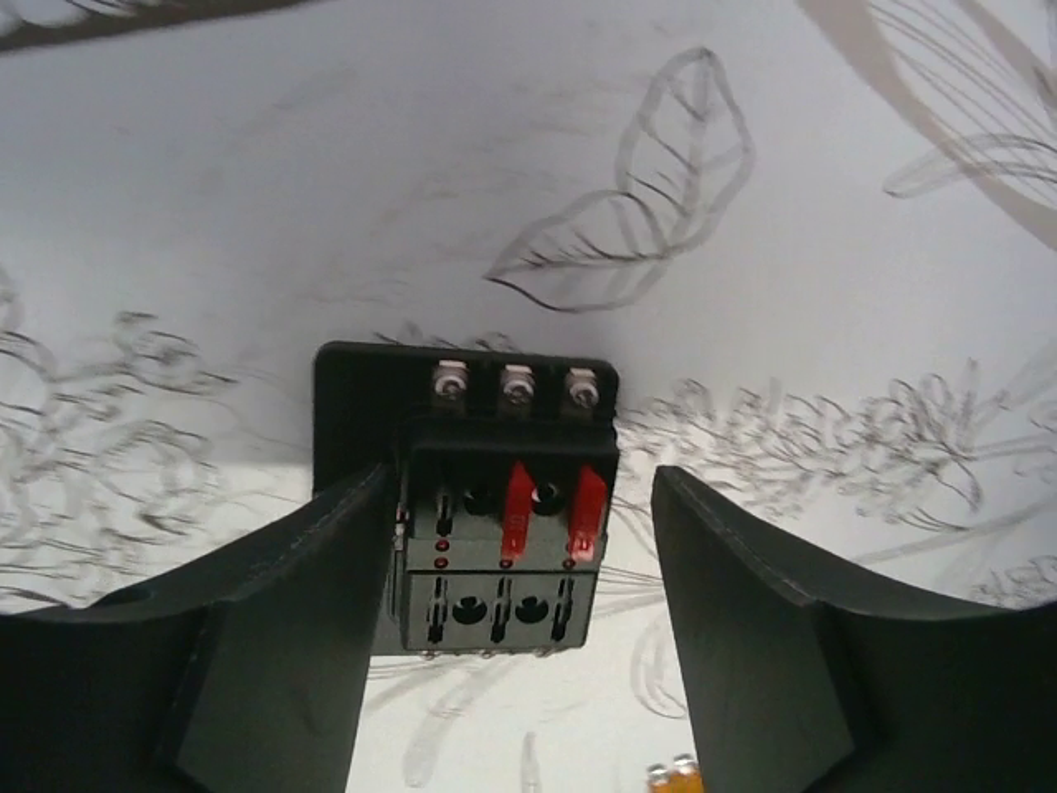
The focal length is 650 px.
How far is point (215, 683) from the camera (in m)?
0.07
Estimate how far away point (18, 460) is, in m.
0.14
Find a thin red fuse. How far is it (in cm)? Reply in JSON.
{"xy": [592, 491], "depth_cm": 14.1}
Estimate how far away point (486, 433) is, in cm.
14.4
